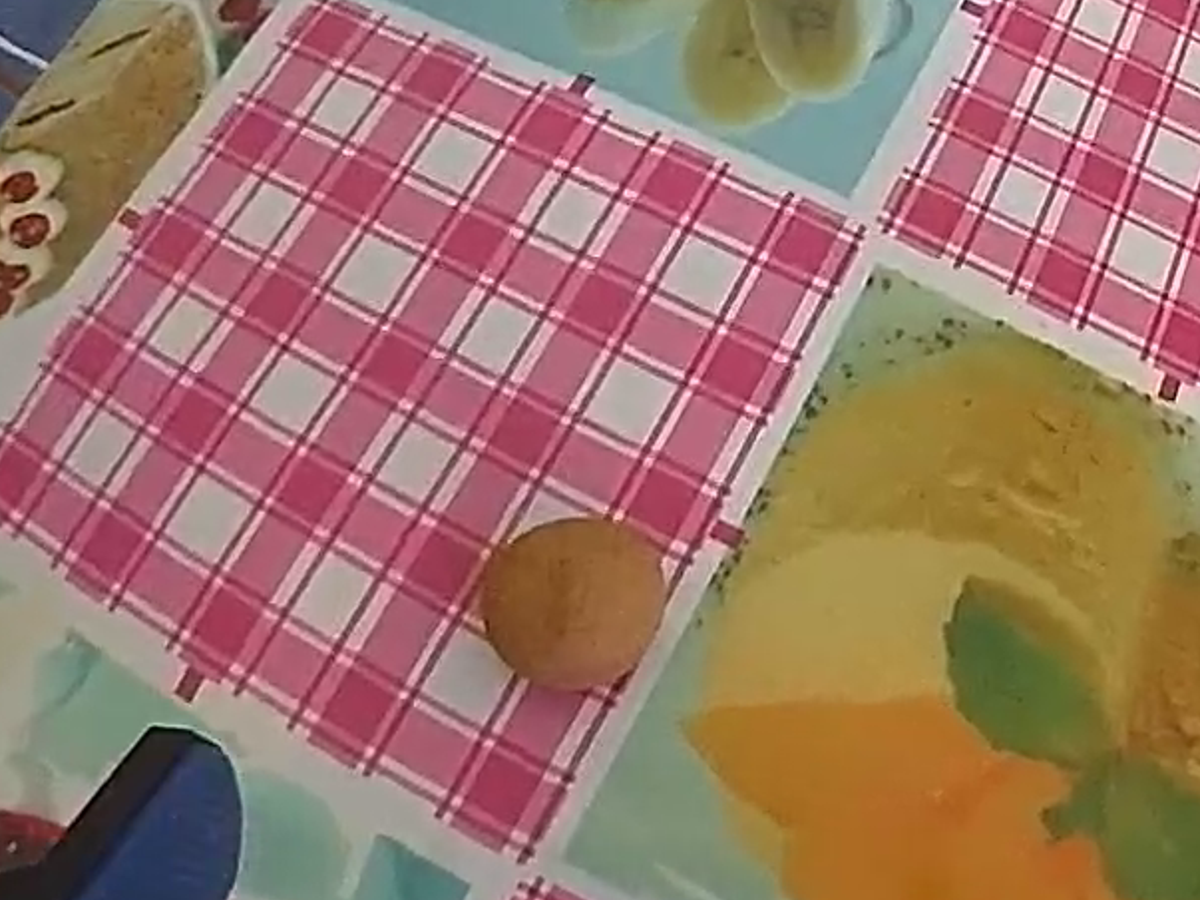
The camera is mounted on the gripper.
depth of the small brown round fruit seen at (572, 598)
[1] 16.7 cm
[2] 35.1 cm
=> [1]
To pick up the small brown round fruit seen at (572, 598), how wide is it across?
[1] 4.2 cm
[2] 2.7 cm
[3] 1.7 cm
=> [2]
